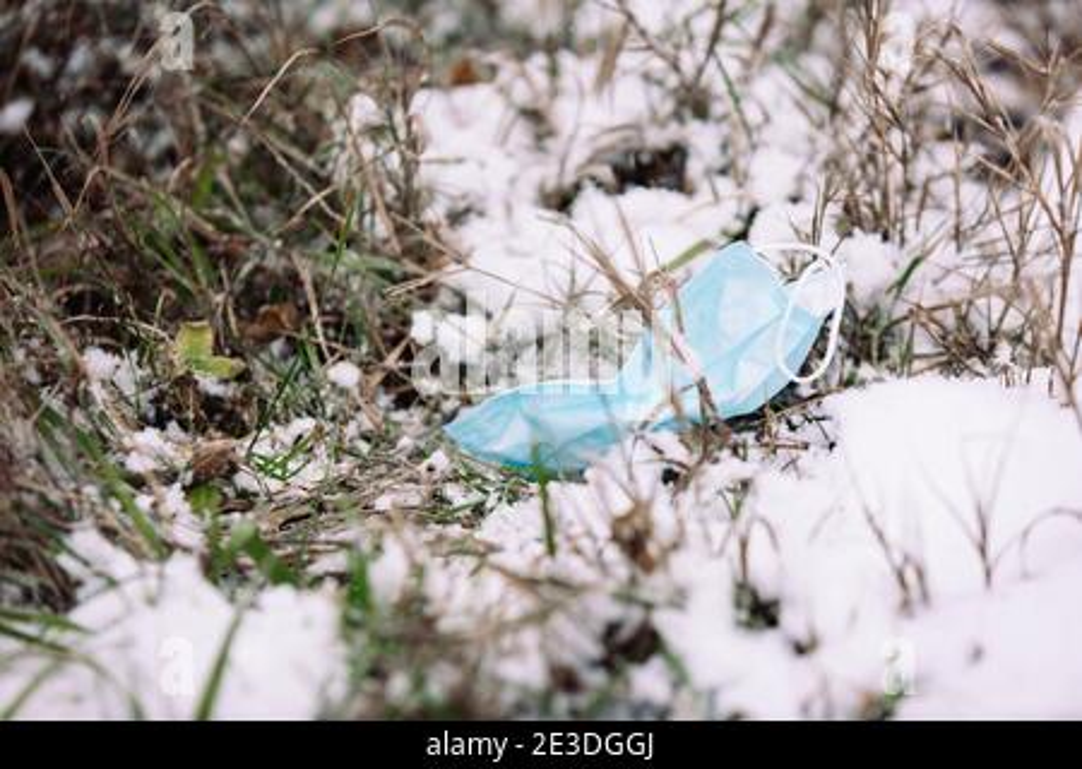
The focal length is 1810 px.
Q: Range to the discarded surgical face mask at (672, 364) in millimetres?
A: Looks like 739 mm.
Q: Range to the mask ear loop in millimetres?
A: Looks like 769 mm.
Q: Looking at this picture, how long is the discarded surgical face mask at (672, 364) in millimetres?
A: Probably 172 mm.
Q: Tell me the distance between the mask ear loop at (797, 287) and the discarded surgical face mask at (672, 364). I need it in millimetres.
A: The distance is about 71 mm.
